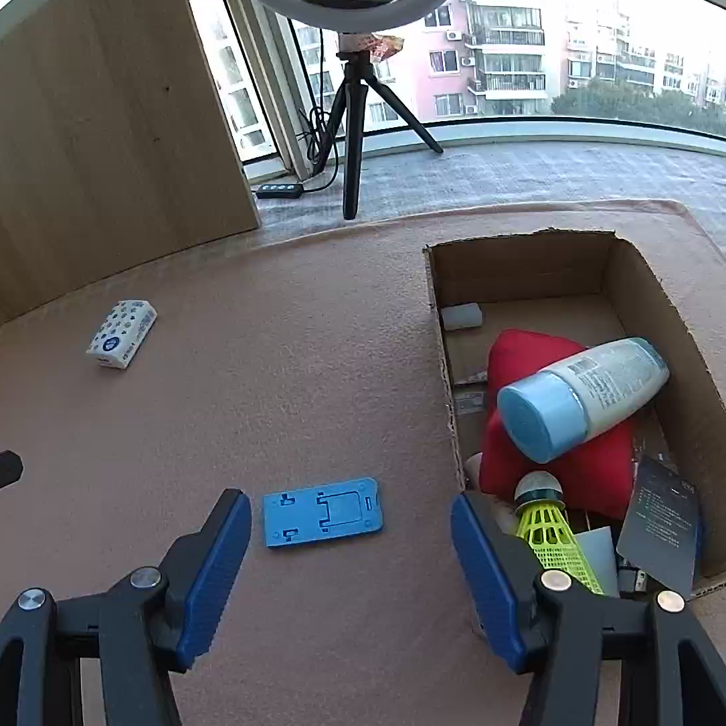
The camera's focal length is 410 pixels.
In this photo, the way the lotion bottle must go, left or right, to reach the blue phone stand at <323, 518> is left.
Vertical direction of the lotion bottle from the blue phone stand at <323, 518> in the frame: up
